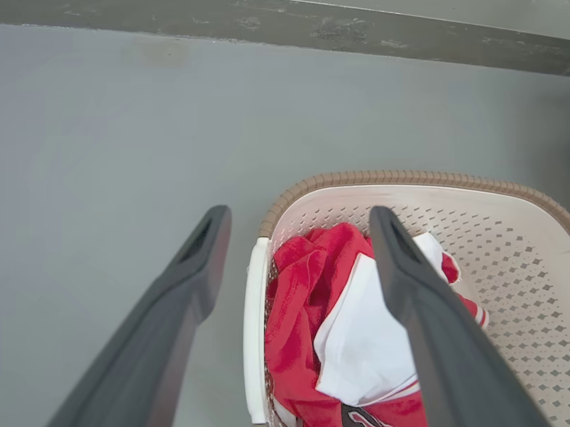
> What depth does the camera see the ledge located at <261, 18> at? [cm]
46.9
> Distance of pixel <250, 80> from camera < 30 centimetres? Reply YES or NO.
NO
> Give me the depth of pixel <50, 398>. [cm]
31.0
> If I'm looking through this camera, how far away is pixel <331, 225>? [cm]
32.5
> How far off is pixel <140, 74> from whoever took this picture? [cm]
45.4
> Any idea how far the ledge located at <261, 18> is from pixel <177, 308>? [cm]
49.0
